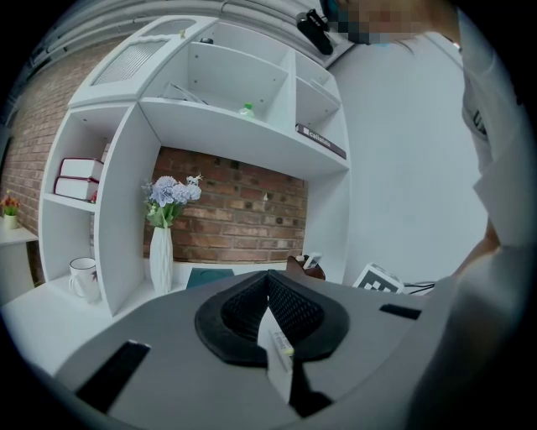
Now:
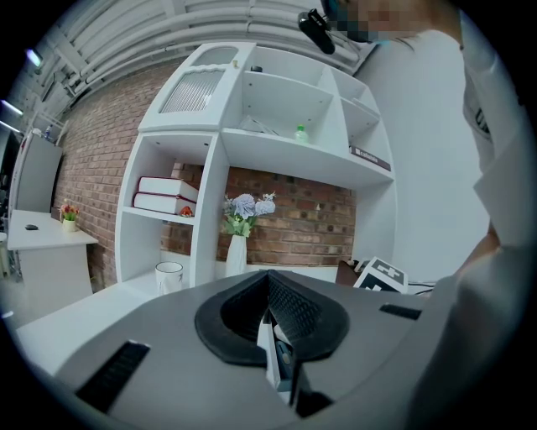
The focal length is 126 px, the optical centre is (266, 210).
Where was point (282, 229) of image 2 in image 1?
[222, 221]
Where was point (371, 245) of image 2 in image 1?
[322, 239]
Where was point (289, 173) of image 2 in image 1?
[231, 156]
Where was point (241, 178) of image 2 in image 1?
[176, 161]
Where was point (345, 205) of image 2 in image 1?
[296, 196]
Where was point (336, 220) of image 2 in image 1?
[286, 212]
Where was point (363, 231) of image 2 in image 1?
[314, 224]
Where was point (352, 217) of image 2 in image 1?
[304, 208]
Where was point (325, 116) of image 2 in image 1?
[278, 95]
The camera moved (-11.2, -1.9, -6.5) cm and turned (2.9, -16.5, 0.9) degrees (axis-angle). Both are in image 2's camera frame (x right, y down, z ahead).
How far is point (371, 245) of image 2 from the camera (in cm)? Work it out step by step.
Same point in image 1: (322, 239)
Lens distortion: too large to triangulate
Depth by eye ≈ 49.2 cm
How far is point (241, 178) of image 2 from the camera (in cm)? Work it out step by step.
Same point in image 1: (176, 161)
Lens distortion: too large to triangulate
Depth by eye ≈ 61.8 cm
